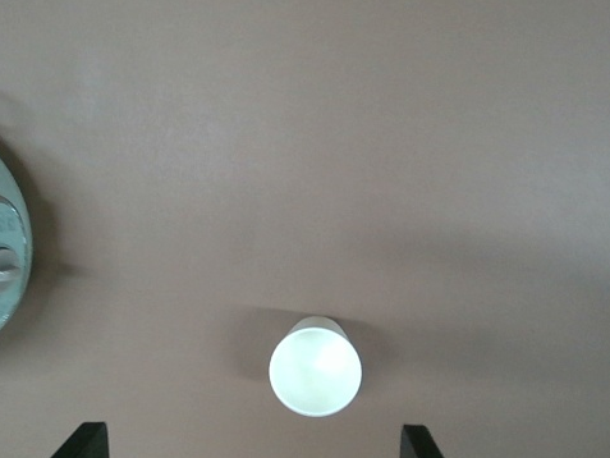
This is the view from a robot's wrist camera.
Question: What's the distance from my viewpoint to point (443,165) (centimeters)? Tell me briefly.
Answer: Judging by eye, point (443,165) is 47.4 cm from the camera.

Question: Point (517,416) is how far from point (197,397) (centimeters)? Tell me briefly.
Answer: The 3D distance between point (197,397) and point (517,416) comes to 32.5 cm.

Question: What's the range from the camera to point (306,152) (centimeters)? Tell me briefly.
Answer: Looking through the camera, point (306,152) is about 47.4 cm away.

Question: Please estimate how far point (445,96) lies from point (306,152). Give it in centimeters. Use a full sentence.
Answer: Point (306,152) lies at a distance from point (445,96) of about 13.7 cm.

Question: the depth at point (445,96) (centimeters)? Use a full sentence.
Answer: From where the picture was taken, point (445,96) is about 46.8 cm away.

Question: At what distance from the camera does point (30,337) appear (centimeters)? Use a full sentence.
Answer: From where the picture was taken, point (30,337) is about 49.4 cm away.

